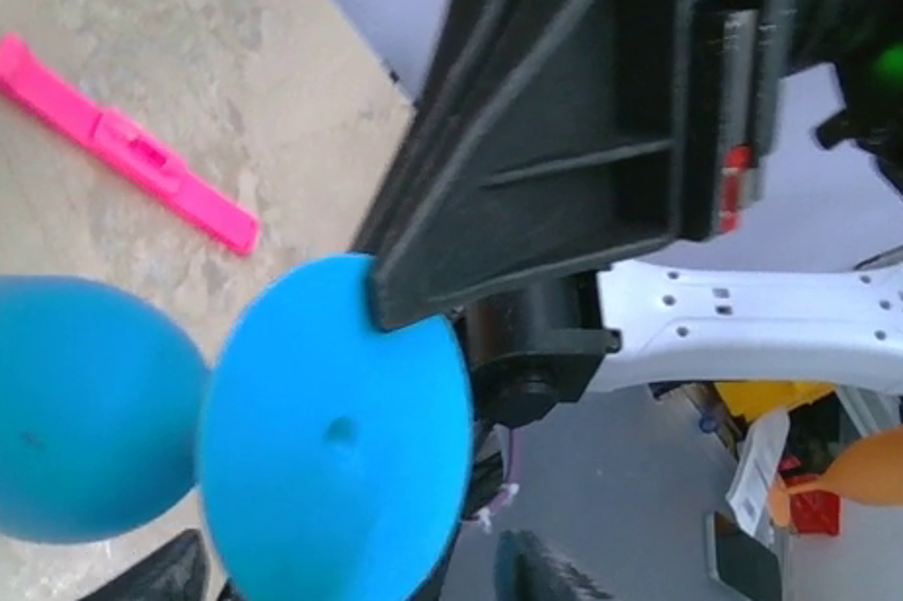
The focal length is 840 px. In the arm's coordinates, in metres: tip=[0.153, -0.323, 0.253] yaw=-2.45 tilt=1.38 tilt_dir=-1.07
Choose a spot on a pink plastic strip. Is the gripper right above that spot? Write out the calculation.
Pink plastic strip: pixel (98, 125)
Going straight down, the gripper lands at: (313, 565)
Gap right in the image ≈ 0.011 m, after correcting for the viewing angle (in raw pixels, the point is left of the landing spot)
Gap up in the image ≈ 0.271 m
Image right, in the arm's axes = (cos(yaw), sin(yaw)) = (cos(-2.45), sin(-2.45)) = (-0.770, -0.638)
Image up, in the arm's axes = (-sin(yaw), cos(yaw)) = (0.638, -0.770)
Move = gap right * image right + gap up * image up = 0.011 * (-0.770, -0.638) + 0.271 * (0.638, -0.770) = (0.164, -0.216) m
New position = tip + move = (0.153, -0.323) + (0.164, -0.216) = (0.317, -0.539) m
Length of the move = sqrt(0.164^2 + (-0.216)^2) = 0.271 m
Lined up (within 0.02 m)? 0.271 >= 0.02, so no
